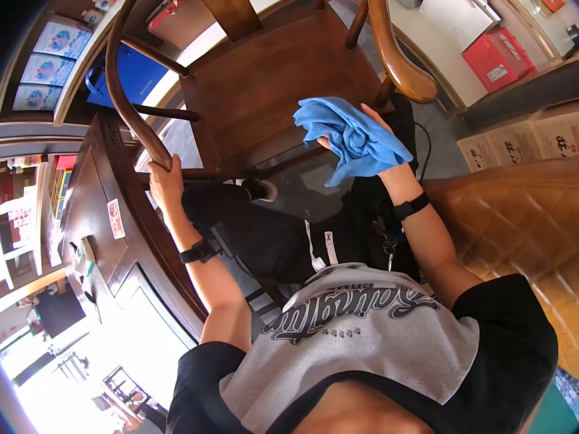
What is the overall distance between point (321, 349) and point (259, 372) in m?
0.066

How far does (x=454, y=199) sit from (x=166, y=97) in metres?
1.156

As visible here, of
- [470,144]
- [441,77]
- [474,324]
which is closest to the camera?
[474,324]

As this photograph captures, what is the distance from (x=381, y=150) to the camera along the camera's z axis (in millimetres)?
317

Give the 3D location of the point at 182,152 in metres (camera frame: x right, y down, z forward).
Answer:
(-0.603, -0.355, 1.104)

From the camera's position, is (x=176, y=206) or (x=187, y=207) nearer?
(x=176, y=206)

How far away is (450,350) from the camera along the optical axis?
0.120m

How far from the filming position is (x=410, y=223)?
341mm

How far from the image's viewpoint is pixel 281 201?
40.76 inches

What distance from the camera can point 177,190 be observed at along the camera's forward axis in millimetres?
369

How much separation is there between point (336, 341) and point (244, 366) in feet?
0.320

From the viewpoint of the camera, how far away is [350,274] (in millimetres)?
316

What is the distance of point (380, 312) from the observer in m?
0.210

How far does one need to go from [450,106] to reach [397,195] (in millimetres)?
769

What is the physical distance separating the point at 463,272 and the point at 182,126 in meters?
1.331

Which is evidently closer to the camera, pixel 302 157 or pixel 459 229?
pixel 459 229

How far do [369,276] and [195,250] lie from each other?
0.283 m

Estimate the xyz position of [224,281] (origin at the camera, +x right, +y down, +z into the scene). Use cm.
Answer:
(-11.1, 10.9, 35.6)

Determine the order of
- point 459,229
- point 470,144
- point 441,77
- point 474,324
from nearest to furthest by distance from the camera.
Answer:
point 474,324 → point 459,229 → point 441,77 → point 470,144

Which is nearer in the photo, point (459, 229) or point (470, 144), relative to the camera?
point (459, 229)

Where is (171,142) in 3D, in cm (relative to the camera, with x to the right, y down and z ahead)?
(-67.6, -41.5, 108.6)

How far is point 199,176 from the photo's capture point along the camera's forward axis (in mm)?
623

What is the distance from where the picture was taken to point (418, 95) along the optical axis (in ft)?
0.968
